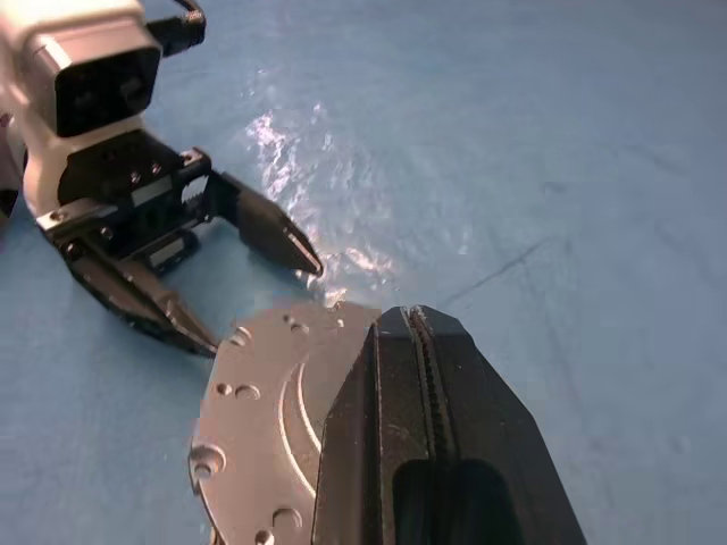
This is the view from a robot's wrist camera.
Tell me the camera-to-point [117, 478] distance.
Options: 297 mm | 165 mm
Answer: 165 mm
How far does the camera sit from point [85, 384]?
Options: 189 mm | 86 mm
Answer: 189 mm
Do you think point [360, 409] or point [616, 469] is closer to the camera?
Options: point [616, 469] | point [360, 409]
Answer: point [360, 409]
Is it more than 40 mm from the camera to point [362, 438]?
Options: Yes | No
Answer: Yes
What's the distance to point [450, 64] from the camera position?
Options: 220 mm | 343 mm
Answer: 343 mm
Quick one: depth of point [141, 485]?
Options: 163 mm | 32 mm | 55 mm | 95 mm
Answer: 163 mm
